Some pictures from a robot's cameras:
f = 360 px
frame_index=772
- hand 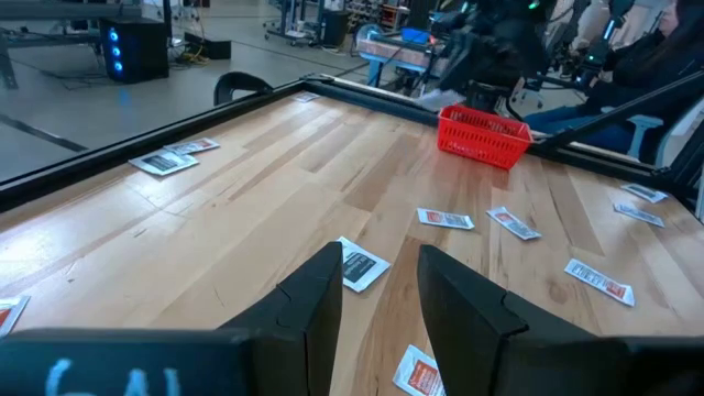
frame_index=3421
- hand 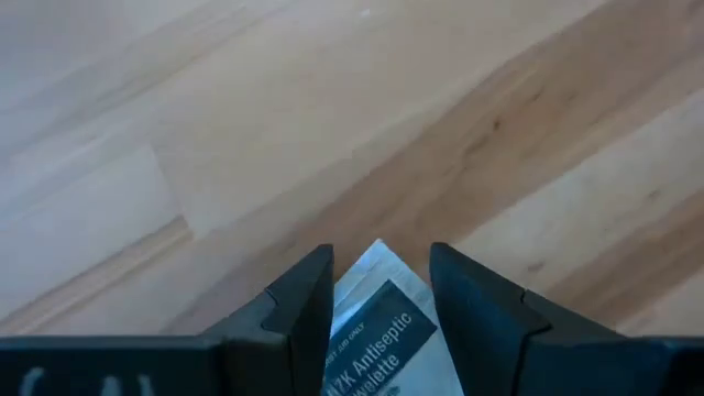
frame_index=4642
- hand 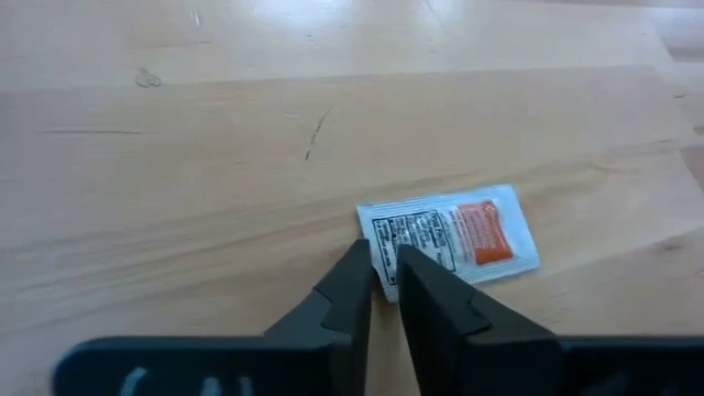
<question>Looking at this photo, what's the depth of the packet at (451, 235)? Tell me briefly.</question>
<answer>Looks like 9.9 centimetres.</answer>
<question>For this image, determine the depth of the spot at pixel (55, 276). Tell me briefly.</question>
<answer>Maybe 7.6 centimetres.</answer>
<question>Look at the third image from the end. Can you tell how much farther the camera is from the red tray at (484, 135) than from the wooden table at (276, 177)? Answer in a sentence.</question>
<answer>The red tray at (484, 135) is 14.5 centimetres farther back.</answer>
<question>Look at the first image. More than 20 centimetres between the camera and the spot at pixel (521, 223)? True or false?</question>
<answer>True.</answer>
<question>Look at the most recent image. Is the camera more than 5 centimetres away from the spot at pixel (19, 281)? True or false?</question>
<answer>True.</answer>
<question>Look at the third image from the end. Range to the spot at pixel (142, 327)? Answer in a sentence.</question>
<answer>The camera is 23.9 centimetres from the spot at pixel (142, 327).</answer>
